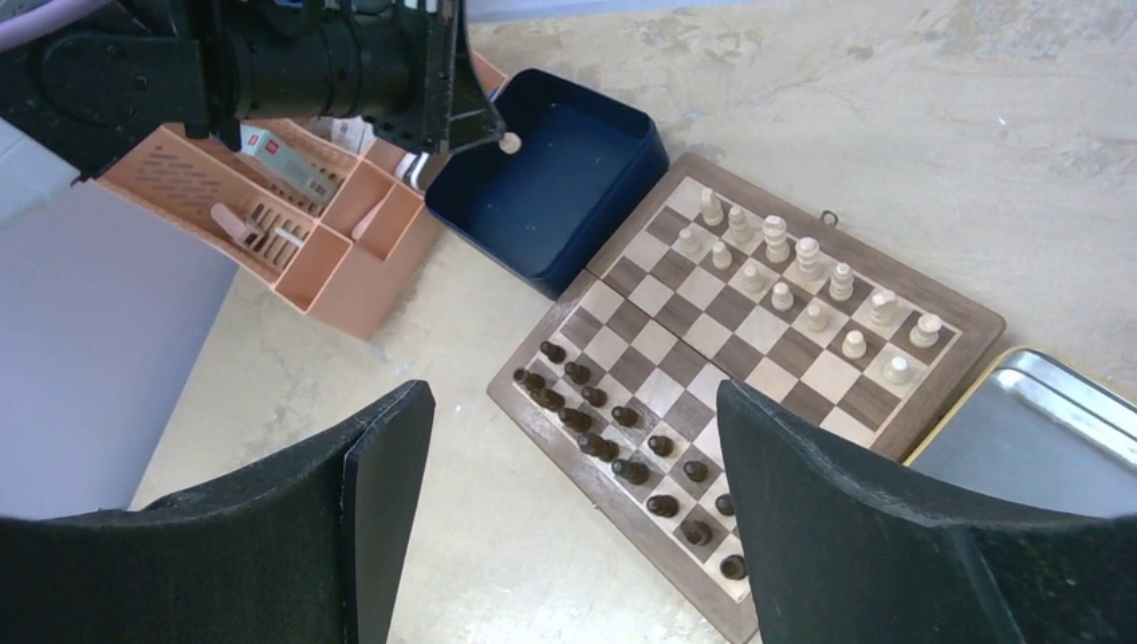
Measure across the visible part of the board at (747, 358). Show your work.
Real size ~ 28.6 cm
Edge pixels: (612, 518), (851, 238)
Size in the image = sqrt((851 - 612)**2 + (518 - 238)**2) = 368 px
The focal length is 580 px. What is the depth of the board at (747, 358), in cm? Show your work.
Distance = focal length * real size / size in the image = 580 * 28.6 / 368 = 45.1 cm
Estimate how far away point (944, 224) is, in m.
0.451
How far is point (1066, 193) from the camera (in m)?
0.426
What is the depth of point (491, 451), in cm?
53.5
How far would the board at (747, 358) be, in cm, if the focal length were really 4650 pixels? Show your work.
Distance = focal length * real size / size in the image = 4650 * 28.6 / 368 = 361.4 cm
